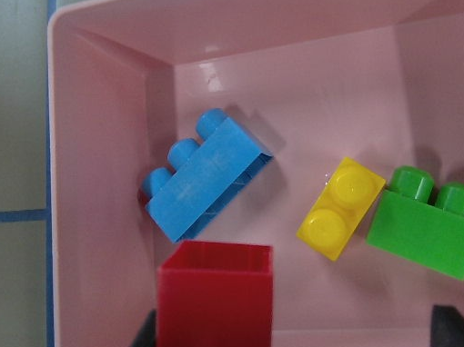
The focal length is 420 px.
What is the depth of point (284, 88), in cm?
32.4
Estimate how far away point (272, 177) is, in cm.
32.4
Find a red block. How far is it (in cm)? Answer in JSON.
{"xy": [213, 310], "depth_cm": 11.8}
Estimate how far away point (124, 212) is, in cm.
30.9
